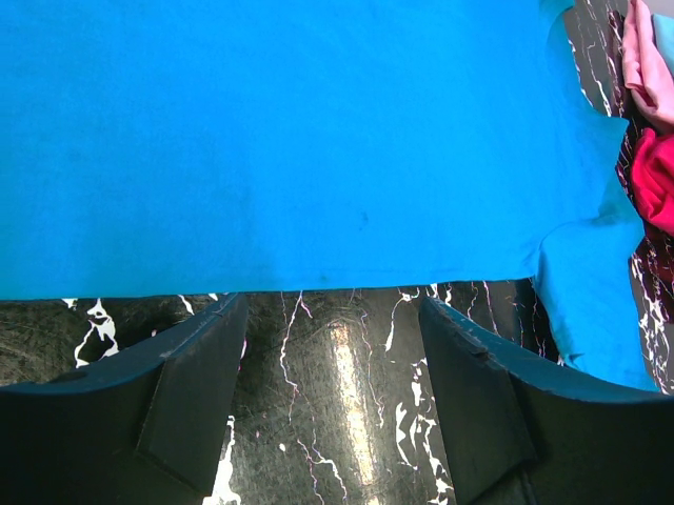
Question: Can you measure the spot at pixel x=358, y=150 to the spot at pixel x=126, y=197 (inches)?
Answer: 5.8 inches

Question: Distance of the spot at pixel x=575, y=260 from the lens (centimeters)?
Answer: 38.0 centimeters

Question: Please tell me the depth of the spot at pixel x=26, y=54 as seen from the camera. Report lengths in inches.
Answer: 7.4 inches

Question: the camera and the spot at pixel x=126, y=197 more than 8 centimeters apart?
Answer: Yes

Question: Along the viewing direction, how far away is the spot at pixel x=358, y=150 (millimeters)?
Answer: 276 millimeters

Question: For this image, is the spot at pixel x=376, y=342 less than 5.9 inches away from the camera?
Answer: No

